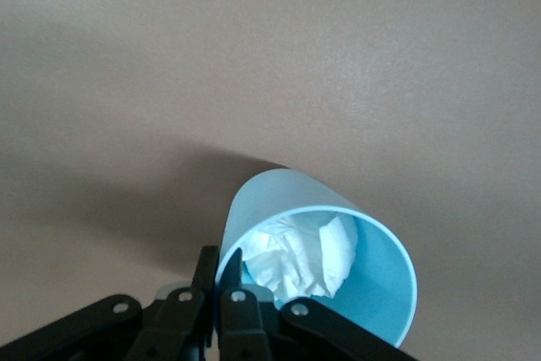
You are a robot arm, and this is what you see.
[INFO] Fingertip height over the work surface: 49 mm
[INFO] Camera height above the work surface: 198 mm
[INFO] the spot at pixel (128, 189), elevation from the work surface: 0 mm
